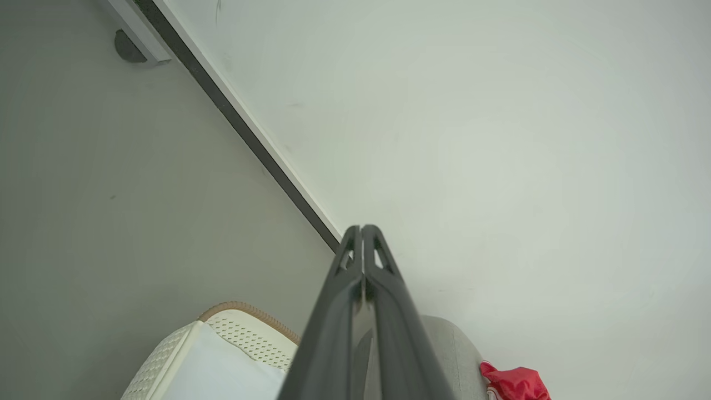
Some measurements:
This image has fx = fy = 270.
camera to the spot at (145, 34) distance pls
Roughly 50.8 centimeters.
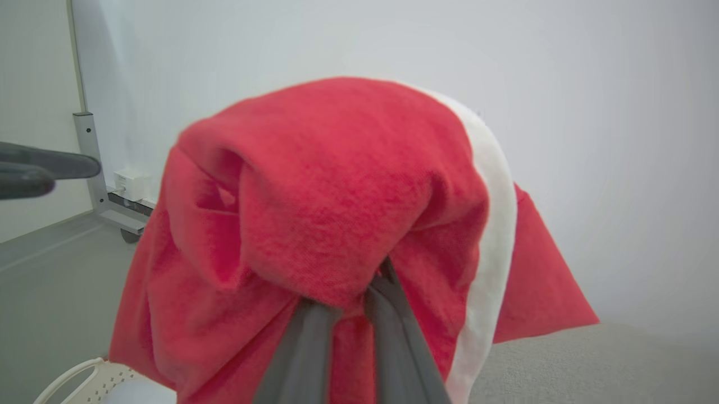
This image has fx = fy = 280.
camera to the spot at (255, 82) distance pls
Roughly 69.9 centimeters.
